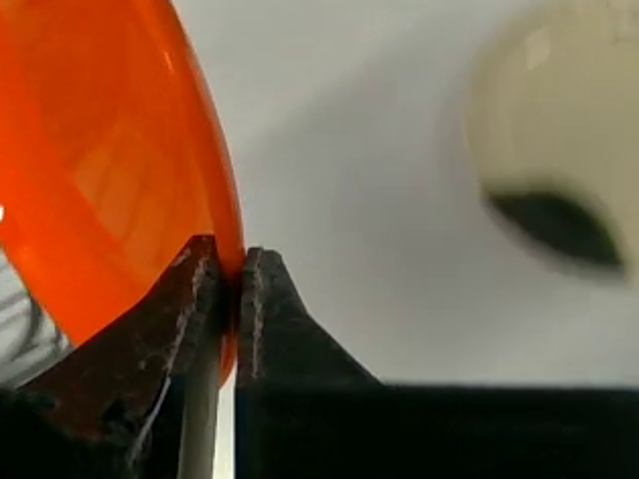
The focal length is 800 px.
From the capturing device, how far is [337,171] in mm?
422

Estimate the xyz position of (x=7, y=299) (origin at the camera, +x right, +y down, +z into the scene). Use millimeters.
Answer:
(-173, 33, 434)

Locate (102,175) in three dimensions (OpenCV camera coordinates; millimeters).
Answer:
(-55, -16, 198)

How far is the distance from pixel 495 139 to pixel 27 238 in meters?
0.257

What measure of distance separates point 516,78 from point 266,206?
14.6 cm

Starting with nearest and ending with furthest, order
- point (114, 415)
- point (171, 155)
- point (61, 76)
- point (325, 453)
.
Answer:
point (325, 453)
point (114, 415)
point (171, 155)
point (61, 76)

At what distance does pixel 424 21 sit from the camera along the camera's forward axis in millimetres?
434

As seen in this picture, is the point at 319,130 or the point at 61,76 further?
the point at 319,130

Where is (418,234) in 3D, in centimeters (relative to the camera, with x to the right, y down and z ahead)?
(4.9, -0.3, 40.8)

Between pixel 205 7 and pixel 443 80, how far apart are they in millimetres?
147

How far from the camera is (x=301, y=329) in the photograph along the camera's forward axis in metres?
0.102

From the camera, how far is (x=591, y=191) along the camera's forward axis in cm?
39.7

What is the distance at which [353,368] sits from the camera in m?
0.091

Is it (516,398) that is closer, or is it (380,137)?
(516,398)

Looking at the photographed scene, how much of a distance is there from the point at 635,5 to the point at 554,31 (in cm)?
4.3

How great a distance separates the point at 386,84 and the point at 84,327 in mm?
259

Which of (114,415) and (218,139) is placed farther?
(218,139)

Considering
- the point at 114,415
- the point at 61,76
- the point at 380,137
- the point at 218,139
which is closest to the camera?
the point at 114,415

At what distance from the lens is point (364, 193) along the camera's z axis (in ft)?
1.369

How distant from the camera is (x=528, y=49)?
414 mm

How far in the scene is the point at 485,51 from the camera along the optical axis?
425mm

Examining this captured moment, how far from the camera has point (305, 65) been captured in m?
0.439

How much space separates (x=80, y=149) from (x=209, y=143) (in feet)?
0.292
